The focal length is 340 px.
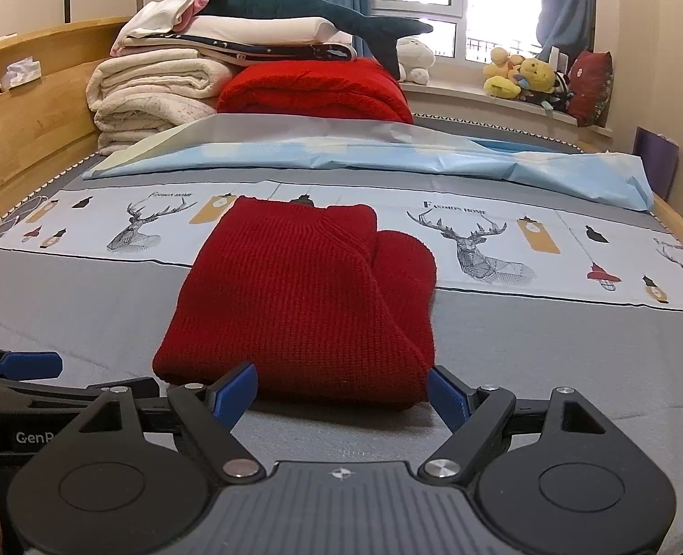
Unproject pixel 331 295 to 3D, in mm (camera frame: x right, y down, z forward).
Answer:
(-9, 16, 304)

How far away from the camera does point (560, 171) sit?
78.1 centimetres

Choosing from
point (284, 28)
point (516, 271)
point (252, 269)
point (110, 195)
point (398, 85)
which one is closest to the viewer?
point (252, 269)

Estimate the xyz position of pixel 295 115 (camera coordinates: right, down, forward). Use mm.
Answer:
(-130, -464, 893)

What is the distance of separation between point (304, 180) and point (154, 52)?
2.612 ft

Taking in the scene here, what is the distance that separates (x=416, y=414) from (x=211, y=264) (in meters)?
0.252

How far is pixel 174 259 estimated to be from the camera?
49.6 cm

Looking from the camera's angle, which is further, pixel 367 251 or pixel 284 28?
pixel 284 28

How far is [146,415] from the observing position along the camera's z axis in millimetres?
77

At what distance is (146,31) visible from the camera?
79.9 centimetres

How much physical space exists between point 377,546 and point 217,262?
0.334m

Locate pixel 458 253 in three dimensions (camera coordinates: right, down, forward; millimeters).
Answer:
(181, -37, 506)

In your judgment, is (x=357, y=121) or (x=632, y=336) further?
(x=357, y=121)

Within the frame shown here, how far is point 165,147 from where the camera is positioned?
2.843 ft

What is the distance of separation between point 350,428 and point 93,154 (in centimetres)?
142.0

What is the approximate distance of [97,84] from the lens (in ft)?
2.963

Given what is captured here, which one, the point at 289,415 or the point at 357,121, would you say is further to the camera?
the point at 357,121

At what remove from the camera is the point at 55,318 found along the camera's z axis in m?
0.381

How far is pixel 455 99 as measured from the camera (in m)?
1.241

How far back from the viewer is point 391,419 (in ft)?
0.939

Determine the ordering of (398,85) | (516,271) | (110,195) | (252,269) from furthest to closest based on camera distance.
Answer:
(398,85)
(110,195)
(516,271)
(252,269)

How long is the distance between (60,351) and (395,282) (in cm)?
44.0

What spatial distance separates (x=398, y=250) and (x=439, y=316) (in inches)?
3.67
